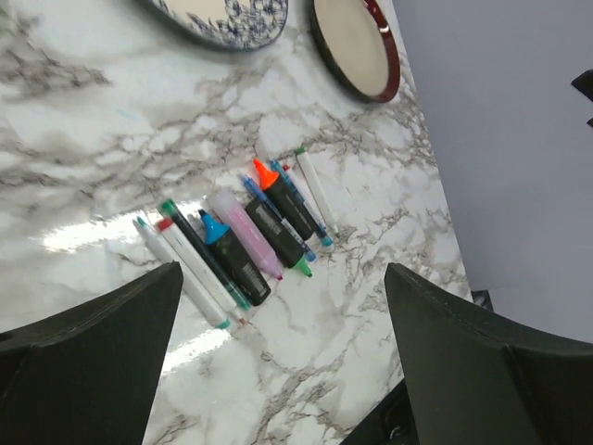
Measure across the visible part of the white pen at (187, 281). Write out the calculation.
Real size ≈ 11.4 cm
Opposite edges: (137, 218), (224, 327)
Size in pixels = √((224 - 137)² + (327 - 218)²) = 139 px
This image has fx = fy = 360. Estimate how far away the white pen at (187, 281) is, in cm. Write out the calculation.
Distance = focal length × real size / size in pixels = 360 × 11.4 / 139 = 29.5 cm
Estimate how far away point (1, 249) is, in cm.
21.3
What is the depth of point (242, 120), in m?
0.362
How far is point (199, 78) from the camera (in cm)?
33.5
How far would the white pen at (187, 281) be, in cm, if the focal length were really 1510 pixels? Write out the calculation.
Distance = focal length × real size / size in pixels = 1510 × 11.4 / 139 = 123.8 cm
